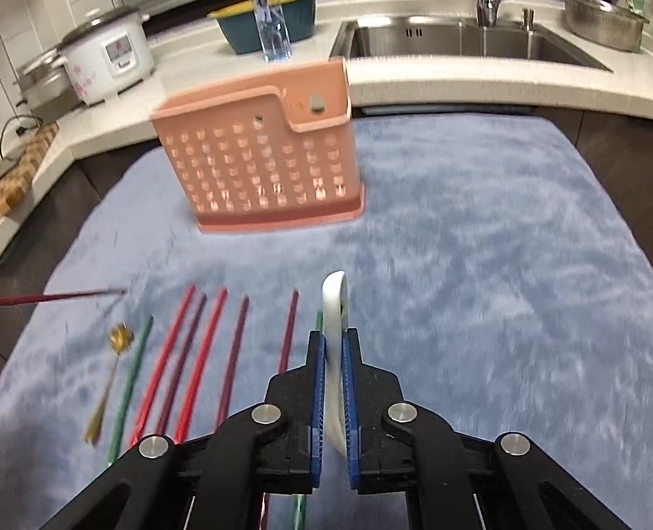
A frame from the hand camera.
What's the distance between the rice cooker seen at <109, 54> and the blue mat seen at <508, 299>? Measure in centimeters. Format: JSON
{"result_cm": 95.4}

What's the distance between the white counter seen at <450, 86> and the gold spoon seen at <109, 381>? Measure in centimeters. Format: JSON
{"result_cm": 56.2}

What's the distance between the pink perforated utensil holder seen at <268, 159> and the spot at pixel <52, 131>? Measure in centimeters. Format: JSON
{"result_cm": 76.5}

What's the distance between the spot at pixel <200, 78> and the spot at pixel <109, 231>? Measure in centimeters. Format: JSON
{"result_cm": 42.2}

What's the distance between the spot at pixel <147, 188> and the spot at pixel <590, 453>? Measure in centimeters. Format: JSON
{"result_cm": 59.1}

